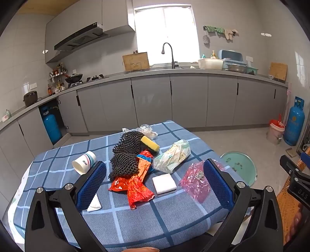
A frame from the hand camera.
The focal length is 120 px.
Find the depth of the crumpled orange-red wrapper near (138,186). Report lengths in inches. 11.7 inches
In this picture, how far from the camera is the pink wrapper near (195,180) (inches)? 12.0 inches
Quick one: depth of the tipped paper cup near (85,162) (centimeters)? 37.2 centimeters
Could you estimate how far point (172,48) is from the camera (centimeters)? 139.0 centimeters
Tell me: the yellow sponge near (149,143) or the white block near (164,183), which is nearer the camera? the white block
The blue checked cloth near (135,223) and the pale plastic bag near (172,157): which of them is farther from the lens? the pale plastic bag
